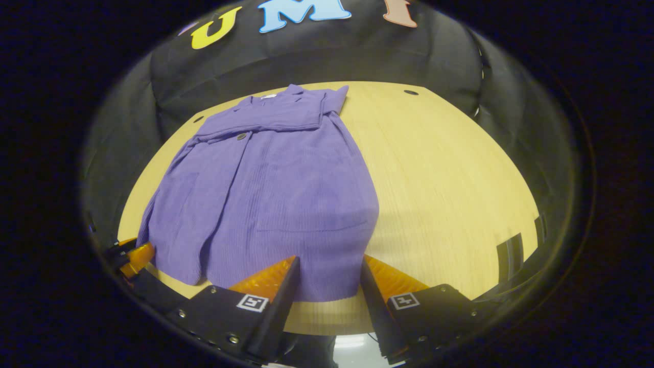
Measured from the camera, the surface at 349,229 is 15 centimeters away.
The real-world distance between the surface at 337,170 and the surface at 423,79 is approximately 69 centimeters.
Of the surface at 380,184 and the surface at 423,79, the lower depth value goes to the surface at 380,184.
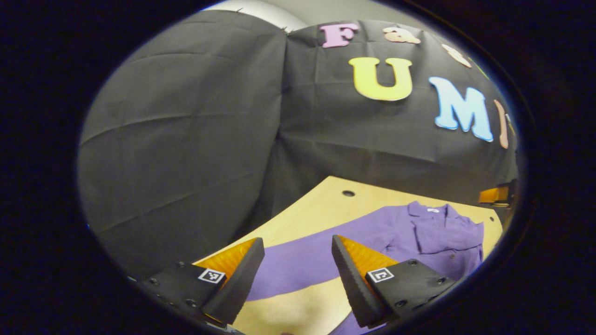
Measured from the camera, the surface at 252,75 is 69 centimeters away.
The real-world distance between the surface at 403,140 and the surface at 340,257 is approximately 71 centimeters.
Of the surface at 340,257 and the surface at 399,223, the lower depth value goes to the surface at 340,257.
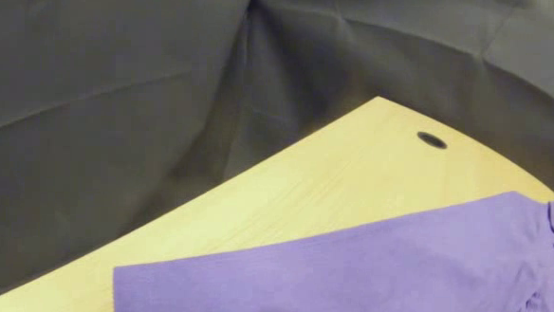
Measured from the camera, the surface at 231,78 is 84 centimeters away.
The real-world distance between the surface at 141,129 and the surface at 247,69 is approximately 41 centimeters.
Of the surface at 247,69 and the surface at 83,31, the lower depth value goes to the surface at 83,31.
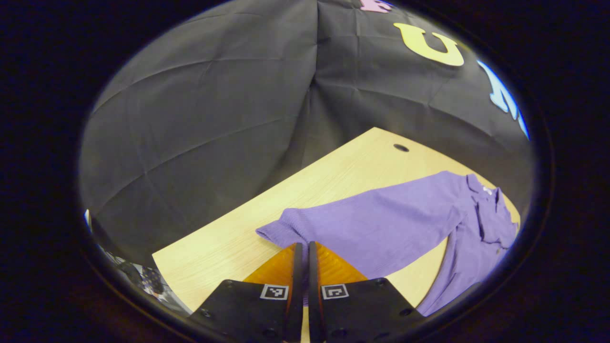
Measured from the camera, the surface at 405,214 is 18 centimeters away.
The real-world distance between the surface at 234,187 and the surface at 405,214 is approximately 66 centimeters.
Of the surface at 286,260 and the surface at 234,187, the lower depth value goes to the surface at 286,260.
